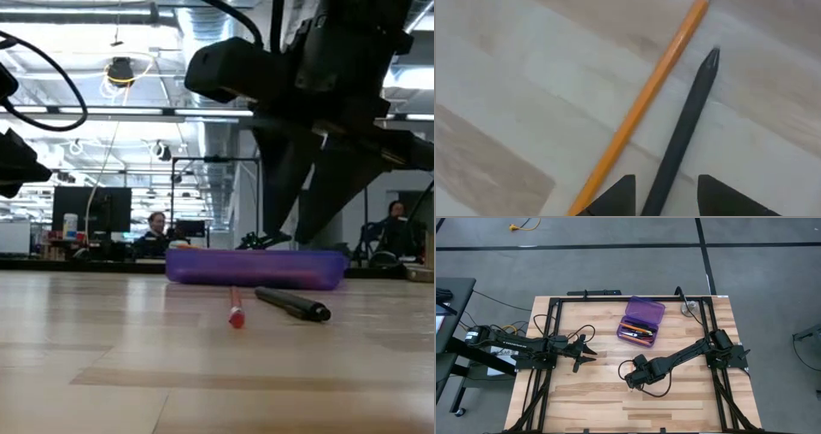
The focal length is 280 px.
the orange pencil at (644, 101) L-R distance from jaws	0.9cm to the left.
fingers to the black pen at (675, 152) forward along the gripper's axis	4.2cm.
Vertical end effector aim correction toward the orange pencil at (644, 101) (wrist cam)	Up.
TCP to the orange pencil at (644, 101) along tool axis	5.7cm.
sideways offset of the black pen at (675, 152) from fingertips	0.8cm to the right.
